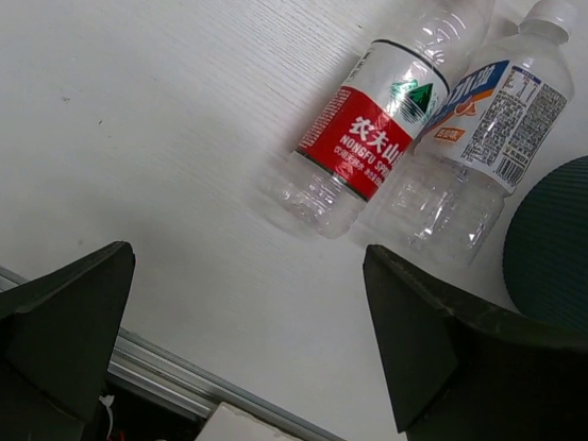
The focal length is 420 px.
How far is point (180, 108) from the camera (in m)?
0.300
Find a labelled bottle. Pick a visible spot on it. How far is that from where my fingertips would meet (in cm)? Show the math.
Where the fingertips would meet: at (245, 253), depth ≈ 14.9 cm
Labelled bottle: at (440, 206), depth ≈ 29.0 cm
Ahead = object depth - fingertip depth = 29.0 - 14.9 = 14.1 cm
Right of the fingertips ≈ 13.1 cm
Down from the fingertips ≈ -1.6 cm
Distance = √(ahead² + right² + down²) = √(14.1² + 13.1² + (-1.6)²) = 19.3 cm
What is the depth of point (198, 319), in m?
0.335
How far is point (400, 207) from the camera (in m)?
0.335
